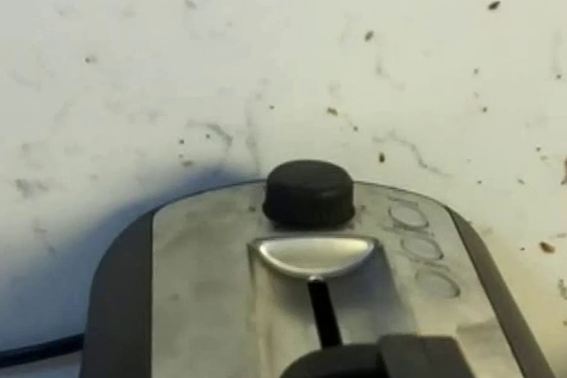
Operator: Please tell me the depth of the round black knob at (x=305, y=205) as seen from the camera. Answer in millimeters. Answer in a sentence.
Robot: The round black knob at (x=305, y=205) appears at a camera distance of 270 millimeters.
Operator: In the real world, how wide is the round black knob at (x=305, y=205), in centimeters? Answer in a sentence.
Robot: The width of the round black knob at (x=305, y=205) is 2.7 centimeters.
